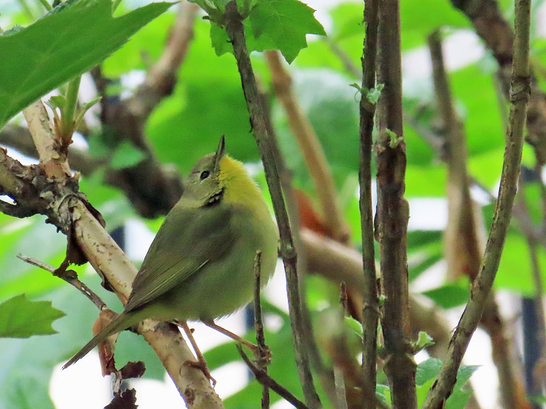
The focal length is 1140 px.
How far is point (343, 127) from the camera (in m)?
0.470
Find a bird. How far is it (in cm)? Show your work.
Pixel: (202, 253)
Edge pixels: (65, 367), (252, 178)
Span in the image = sqrt((252 - 65)**2 + (367 - 178)**2) = 266 px
True span ~ 9.7 cm
Depth = focal length * true span / span in the image = 1140 * 9.7 / 266 = 41.6 cm
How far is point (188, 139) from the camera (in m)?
0.480
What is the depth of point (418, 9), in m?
0.402
